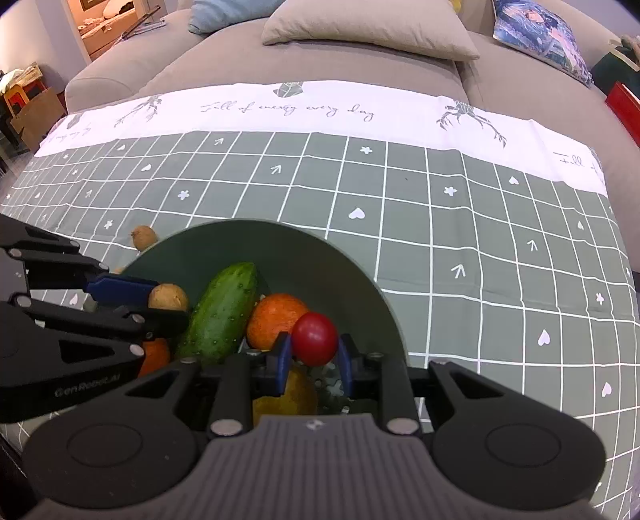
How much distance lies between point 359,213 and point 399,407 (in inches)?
9.17

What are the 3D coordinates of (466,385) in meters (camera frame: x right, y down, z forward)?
(0.045, 0.035, 0.078)

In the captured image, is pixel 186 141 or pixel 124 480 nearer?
pixel 124 480

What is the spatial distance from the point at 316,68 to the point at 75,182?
0.458 m

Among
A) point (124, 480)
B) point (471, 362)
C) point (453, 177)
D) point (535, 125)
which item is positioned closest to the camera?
point (124, 480)

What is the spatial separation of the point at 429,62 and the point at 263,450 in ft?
2.142

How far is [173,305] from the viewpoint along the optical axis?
172mm

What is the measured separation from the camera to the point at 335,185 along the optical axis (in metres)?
0.301

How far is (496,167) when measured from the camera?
1.018 ft

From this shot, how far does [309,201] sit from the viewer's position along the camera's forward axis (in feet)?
0.954

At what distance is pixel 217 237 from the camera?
7.43 inches

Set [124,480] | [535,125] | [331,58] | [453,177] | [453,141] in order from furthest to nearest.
[331,58], [535,125], [453,141], [453,177], [124,480]

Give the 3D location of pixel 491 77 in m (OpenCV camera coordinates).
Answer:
(0.357, -0.392, 0.439)

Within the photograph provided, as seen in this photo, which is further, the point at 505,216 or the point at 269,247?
the point at 505,216

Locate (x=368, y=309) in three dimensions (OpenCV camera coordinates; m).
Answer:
(0.029, 0.022, 0.165)

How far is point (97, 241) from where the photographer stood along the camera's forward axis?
0.289m

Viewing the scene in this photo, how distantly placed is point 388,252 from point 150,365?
8.11 inches

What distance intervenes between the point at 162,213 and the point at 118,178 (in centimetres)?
13.6

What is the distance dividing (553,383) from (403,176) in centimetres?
25.7

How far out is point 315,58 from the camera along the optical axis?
463 mm

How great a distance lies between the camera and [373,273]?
0.813 feet

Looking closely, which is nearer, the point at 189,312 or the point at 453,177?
the point at 189,312

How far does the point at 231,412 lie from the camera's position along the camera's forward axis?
0.207 ft
